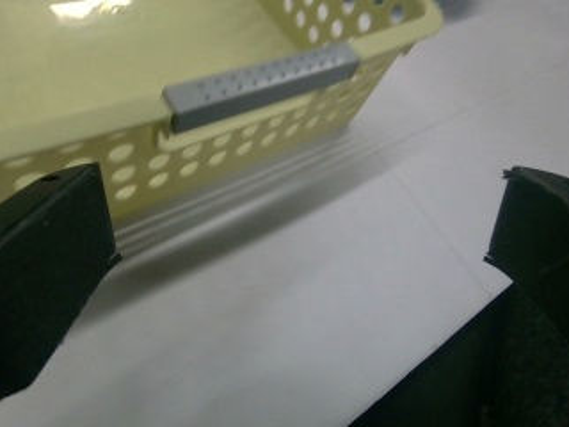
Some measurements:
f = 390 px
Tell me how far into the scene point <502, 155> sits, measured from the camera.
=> 27.4 cm
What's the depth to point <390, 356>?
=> 18.5 cm
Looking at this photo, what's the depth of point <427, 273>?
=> 21.2 cm
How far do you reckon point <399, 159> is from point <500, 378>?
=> 13.4 cm
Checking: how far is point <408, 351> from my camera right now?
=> 18.8 cm
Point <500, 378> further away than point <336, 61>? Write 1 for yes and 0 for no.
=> 1
